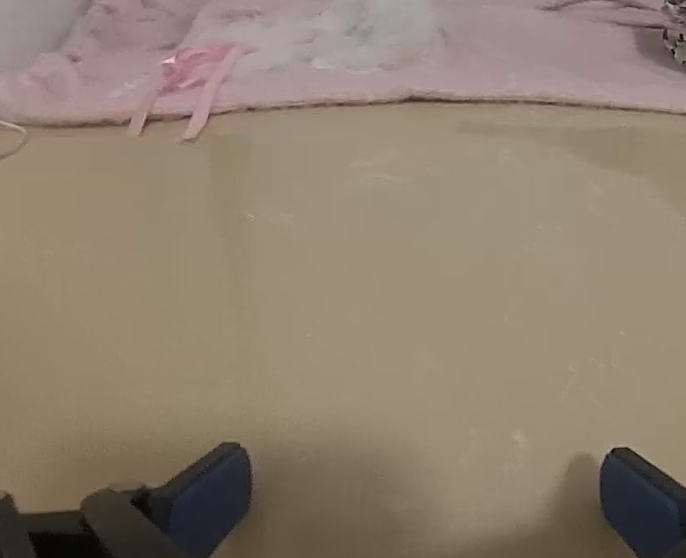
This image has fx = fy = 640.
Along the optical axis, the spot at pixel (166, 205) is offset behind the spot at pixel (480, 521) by 0.152 m.
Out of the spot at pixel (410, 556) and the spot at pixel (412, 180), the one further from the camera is the spot at pixel (412, 180).
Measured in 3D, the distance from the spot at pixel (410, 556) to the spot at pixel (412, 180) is 0.204 m.
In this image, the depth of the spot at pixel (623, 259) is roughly 0.248 m.
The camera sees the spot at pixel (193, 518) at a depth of 0.117 m.
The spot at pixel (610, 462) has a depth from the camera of 0.138 m.
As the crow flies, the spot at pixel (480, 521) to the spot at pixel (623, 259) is 0.145 m.
